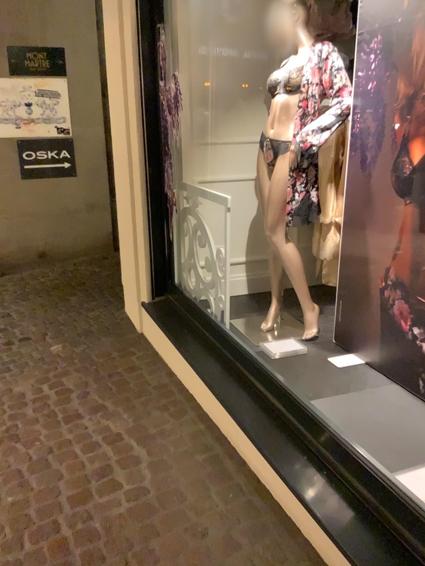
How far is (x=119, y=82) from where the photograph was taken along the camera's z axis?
3.45 metres

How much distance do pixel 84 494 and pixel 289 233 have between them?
6.70 feet

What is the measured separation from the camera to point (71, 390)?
115 inches

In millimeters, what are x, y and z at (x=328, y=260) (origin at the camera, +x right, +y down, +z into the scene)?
(755, -147, 3413)

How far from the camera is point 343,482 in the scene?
5.61 ft

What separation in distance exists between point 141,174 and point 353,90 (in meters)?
1.41

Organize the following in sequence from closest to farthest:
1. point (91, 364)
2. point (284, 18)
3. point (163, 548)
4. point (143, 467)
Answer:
1. point (163, 548)
2. point (143, 467)
3. point (284, 18)
4. point (91, 364)

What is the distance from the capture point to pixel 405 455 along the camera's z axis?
2196 millimetres

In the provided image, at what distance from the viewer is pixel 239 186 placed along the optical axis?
11.2 ft

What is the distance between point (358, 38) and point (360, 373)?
5.64ft

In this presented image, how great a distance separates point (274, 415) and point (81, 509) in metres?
0.80

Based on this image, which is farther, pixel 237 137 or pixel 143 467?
pixel 237 137

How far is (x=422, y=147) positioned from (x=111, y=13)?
7.67ft

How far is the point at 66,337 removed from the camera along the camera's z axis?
3.73m

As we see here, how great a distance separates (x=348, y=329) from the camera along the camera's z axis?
8.80ft

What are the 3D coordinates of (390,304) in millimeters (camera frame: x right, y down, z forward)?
(805, 99, 2382)

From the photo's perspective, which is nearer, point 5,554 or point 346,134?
point 5,554

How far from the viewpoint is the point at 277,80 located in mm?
2668

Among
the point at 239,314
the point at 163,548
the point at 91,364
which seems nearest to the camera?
the point at 163,548

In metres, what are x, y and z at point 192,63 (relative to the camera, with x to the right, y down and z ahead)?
(-0.12, -1.31, 3.10)

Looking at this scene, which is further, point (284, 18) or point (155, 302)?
point (155, 302)

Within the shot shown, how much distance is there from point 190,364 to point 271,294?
0.84 metres

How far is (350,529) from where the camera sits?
1545mm
